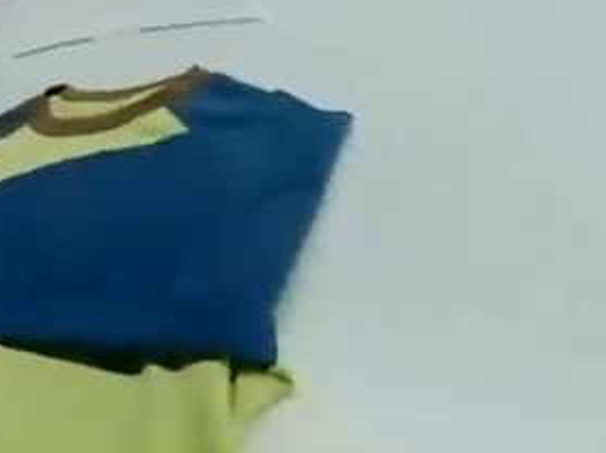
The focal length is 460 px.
point 121,244 depth estimate - 183 millimetres.
point 497,296 depth estimate - 164 millimetres.
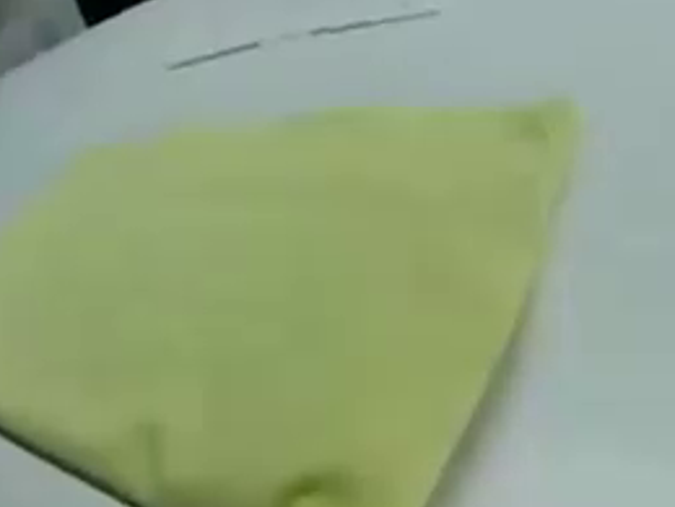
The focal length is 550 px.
point 128,297 depth estimate - 228 millimetres.
point 271,193 depth estimate - 252 millimetres.
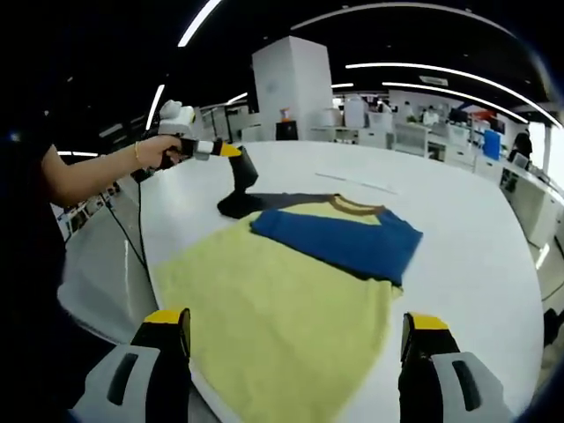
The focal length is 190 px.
point 364,132 depth estimate - 2101 millimetres.
point 411,303 depth estimate - 193 millimetres.
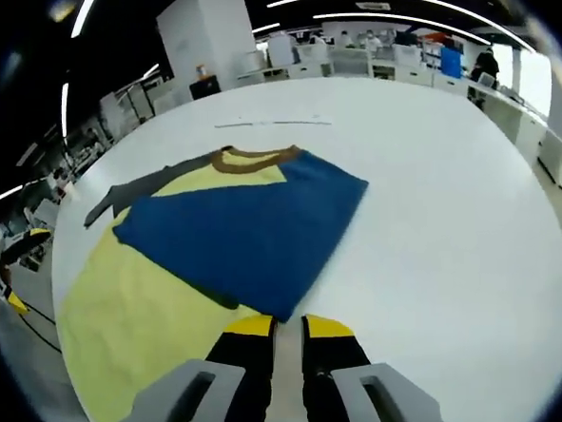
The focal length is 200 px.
point 185,278 depth estimate - 154 millimetres.
point 410,206 depth estimate - 162 millimetres.
